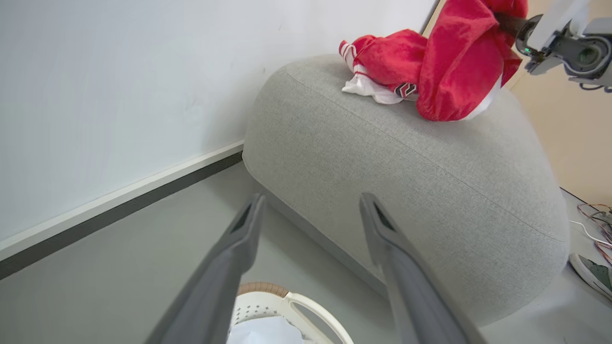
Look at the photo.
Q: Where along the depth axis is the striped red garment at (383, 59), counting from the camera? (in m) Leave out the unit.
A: 0.324
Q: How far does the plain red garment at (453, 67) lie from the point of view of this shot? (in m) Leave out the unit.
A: 0.303
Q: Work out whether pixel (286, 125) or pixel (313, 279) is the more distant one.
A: pixel (313, 279)
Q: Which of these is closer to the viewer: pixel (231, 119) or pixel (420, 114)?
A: pixel (420, 114)
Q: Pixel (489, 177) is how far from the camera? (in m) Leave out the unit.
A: 0.305
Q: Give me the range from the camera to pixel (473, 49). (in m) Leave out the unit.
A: 0.305
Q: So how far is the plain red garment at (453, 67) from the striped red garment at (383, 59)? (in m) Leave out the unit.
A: 0.093
